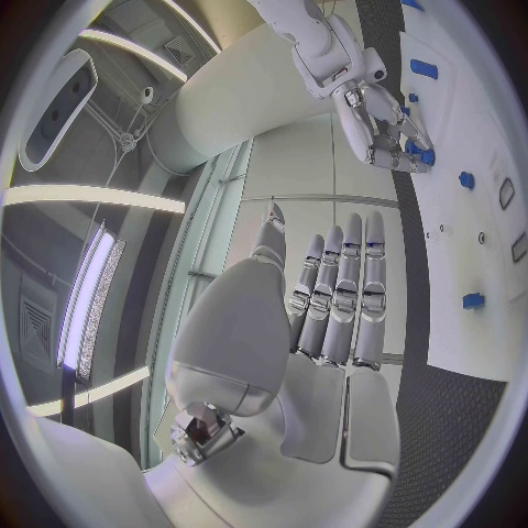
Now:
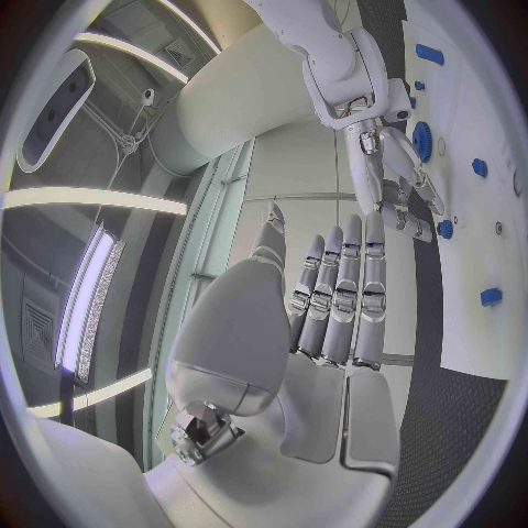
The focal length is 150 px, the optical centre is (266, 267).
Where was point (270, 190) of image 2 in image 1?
[267, 190]
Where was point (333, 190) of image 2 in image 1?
[330, 192]
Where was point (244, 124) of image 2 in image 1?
[243, 124]
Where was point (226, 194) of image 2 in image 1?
[223, 193]
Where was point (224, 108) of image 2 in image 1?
[224, 107]
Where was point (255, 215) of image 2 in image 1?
[253, 214]
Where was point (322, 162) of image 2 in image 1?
[320, 163]
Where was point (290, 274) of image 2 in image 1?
[290, 274]
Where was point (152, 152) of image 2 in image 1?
[150, 150]
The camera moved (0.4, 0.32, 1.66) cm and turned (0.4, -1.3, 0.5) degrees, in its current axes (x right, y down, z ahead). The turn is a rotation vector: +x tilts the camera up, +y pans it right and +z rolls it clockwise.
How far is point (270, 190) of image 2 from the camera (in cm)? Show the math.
Match in image 1: (267, 190)
Lens distortion: too large to triangulate
Depth by eye ≈ 127.2 cm
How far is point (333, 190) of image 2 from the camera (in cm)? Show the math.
Match in image 1: (330, 192)
Lens distortion: too large to triangulate
Depth by eye ≈ 104.3 cm
